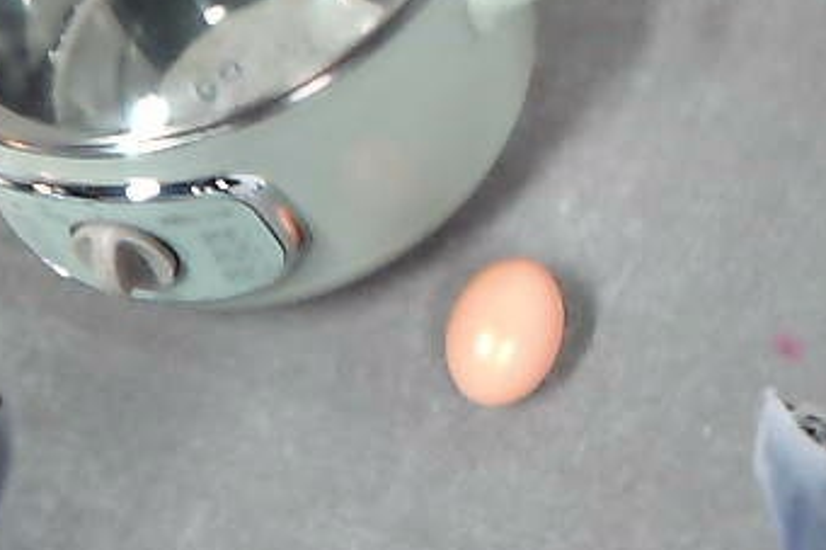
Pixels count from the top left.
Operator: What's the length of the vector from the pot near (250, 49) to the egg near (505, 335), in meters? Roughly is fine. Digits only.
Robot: 0.20
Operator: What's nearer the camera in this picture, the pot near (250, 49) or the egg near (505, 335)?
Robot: egg
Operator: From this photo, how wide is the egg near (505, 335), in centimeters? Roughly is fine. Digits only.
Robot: 4
